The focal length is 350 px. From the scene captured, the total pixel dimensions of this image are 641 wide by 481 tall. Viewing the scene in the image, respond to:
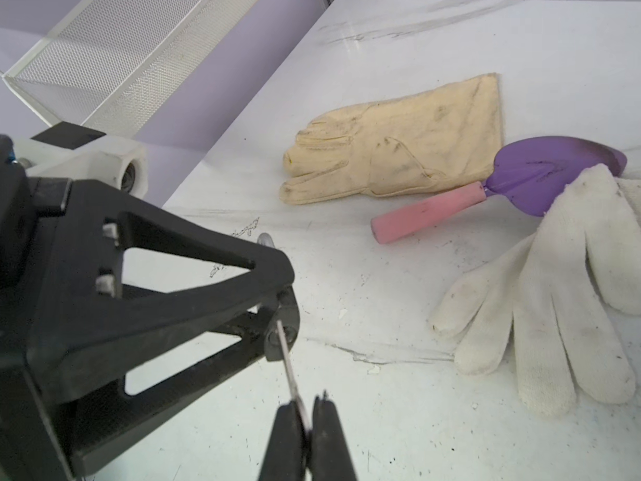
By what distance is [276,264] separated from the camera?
0.440ft

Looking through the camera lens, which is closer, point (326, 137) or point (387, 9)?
point (326, 137)

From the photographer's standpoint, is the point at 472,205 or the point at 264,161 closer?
the point at 472,205

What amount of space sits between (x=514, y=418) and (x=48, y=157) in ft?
1.02

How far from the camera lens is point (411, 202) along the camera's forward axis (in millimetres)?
358

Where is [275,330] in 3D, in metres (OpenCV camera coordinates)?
(-0.018, 0.032, 0.135)

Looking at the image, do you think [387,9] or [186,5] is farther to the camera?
[387,9]

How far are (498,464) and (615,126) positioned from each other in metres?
0.28

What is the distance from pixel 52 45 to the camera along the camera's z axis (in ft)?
1.23

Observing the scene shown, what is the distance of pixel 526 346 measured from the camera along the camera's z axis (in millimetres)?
261

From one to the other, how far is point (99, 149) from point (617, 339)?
334mm

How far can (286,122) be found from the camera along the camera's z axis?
500 mm

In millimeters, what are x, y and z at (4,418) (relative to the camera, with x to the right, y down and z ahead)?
(-72, 38, 78)

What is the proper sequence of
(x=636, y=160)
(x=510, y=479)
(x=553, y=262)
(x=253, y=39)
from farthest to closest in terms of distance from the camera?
(x=253, y=39) > (x=636, y=160) > (x=553, y=262) > (x=510, y=479)

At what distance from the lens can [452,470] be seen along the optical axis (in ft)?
0.84

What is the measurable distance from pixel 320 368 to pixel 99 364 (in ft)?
0.84

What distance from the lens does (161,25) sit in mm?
439

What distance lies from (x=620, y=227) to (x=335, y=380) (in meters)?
0.24

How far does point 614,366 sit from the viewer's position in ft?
0.79

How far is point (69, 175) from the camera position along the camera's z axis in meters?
0.15

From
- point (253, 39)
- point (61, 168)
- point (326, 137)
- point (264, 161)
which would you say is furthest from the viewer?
point (253, 39)

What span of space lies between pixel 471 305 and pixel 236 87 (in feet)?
1.60

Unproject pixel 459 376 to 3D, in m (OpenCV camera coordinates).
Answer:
(0.104, 0.096, 0.278)
